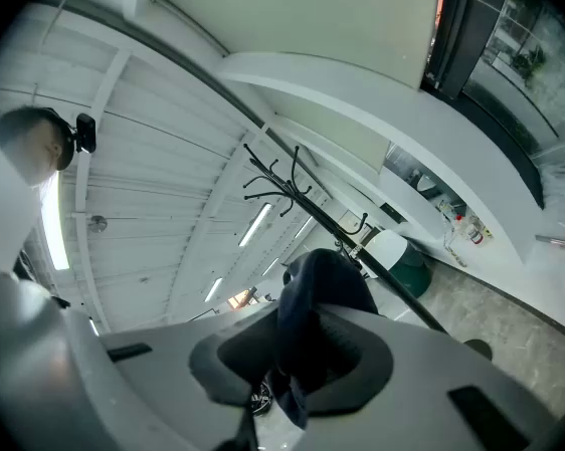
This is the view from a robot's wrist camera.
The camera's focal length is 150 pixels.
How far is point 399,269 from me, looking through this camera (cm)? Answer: 125.4 cm
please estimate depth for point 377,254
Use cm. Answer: 177.4 cm
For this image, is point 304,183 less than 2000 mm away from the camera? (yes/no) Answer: no
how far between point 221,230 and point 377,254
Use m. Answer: 2.865 m
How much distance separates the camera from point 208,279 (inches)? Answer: 159.5 in
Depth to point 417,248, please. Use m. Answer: 1.601 m
